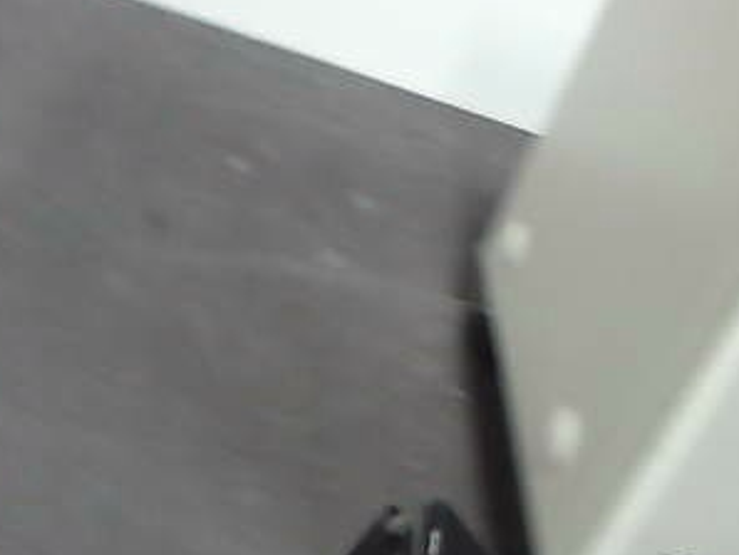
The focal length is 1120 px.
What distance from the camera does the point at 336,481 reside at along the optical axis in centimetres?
35.7

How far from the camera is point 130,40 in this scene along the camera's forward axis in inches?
24.51

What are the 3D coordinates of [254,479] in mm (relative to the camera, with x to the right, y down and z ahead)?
(-35, 61, 344)

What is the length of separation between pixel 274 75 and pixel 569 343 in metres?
0.364

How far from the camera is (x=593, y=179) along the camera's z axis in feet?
1.185

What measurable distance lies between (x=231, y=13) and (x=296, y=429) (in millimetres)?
388

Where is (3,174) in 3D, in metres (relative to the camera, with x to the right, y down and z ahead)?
(-0.143, -0.040, 0.448)

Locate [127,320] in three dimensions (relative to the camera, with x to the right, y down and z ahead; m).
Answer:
(-0.083, 0.015, 0.393)

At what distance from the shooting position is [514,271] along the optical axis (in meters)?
0.417

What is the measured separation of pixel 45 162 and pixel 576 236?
0.231 meters

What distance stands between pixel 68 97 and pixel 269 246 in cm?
13.4

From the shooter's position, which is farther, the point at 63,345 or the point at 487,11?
the point at 487,11

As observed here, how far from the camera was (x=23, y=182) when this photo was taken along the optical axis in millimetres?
450

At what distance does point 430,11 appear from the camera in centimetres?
69.1

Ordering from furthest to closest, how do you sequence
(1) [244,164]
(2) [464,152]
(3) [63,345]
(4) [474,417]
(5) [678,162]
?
(2) [464,152] > (1) [244,164] > (4) [474,417] > (3) [63,345] > (5) [678,162]

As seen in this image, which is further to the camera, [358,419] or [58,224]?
[58,224]

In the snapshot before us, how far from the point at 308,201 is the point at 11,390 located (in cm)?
21.3

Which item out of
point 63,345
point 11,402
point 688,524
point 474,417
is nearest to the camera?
point 688,524

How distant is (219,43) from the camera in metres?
0.670

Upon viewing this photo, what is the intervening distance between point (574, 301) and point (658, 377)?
72 mm

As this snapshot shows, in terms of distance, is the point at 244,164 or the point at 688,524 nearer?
the point at 688,524

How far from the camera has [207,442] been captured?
0.351 metres

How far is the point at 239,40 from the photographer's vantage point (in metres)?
0.687
